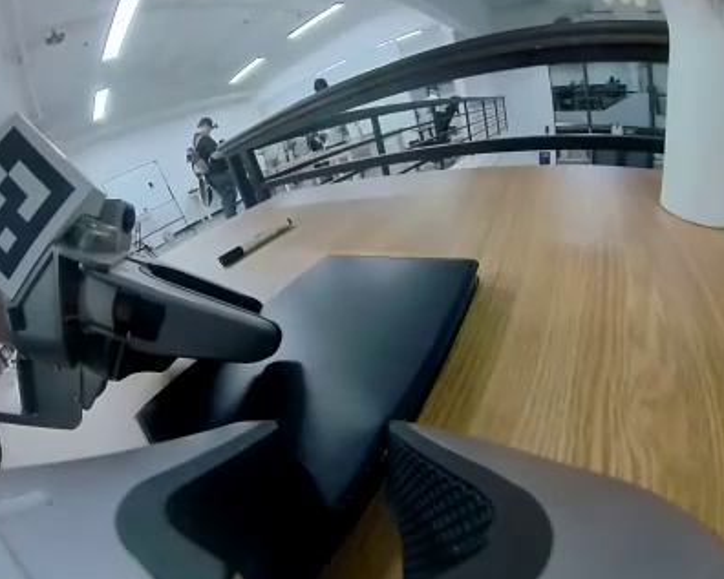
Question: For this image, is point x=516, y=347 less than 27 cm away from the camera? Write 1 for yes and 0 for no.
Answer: 1

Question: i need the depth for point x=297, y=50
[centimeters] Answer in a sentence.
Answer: From the viewpoint of this photo, point x=297, y=50 is 406.1 cm away.

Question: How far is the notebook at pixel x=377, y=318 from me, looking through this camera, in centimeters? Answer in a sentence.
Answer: From the viewpoint of this photo, the notebook at pixel x=377, y=318 is 14.8 cm away.

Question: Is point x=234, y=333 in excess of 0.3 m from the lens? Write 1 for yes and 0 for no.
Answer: 0

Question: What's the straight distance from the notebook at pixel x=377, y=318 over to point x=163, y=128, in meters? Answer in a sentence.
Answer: In the real scene, the notebook at pixel x=377, y=318 and point x=163, y=128 are separated by 6.056 m, point to point.

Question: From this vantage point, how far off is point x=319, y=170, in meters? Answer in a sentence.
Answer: The distance between the lens and point x=319, y=170 is 0.919 m.

